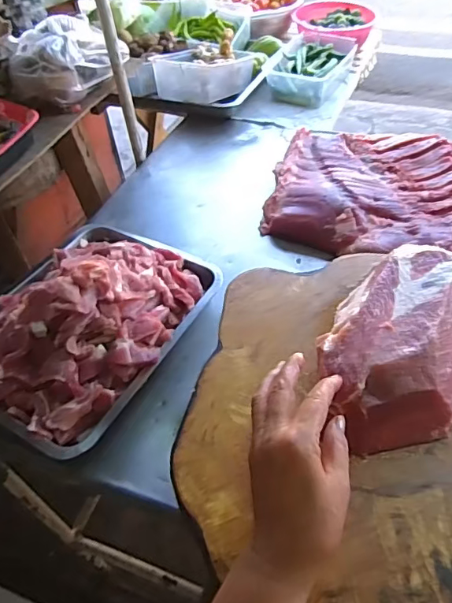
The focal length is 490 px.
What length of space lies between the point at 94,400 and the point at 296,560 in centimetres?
30.8

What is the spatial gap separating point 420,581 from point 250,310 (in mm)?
302

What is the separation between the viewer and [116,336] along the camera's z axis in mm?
606

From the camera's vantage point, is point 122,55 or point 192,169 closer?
point 122,55

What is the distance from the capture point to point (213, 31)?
1191mm

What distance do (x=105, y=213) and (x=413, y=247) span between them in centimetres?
54.2

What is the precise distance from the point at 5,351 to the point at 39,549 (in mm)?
748

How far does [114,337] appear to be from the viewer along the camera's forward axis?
1.997ft

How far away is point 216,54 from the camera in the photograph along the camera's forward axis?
107.2 cm

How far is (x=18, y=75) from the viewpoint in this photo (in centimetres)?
78.3

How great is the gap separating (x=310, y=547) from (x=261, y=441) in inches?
3.10

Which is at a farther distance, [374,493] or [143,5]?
[143,5]

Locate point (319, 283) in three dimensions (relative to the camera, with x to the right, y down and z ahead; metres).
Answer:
(0.118, -0.028, 0.596)

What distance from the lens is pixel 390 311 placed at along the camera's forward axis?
0.469 m

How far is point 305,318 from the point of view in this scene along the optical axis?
0.565 metres

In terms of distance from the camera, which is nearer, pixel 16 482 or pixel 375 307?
pixel 375 307

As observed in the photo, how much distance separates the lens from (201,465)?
474 millimetres

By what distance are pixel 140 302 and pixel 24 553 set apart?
823 mm

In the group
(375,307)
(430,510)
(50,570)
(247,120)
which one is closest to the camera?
(430,510)

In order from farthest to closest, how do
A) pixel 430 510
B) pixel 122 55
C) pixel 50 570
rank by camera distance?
pixel 50 570 > pixel 122 55 > pixel 430 510

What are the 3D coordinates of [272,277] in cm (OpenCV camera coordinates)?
(6.2, -3.6, 61.1)

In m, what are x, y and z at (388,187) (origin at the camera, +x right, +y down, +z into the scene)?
(0.272, -0.194, 0.768)

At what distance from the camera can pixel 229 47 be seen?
1043 millimetres
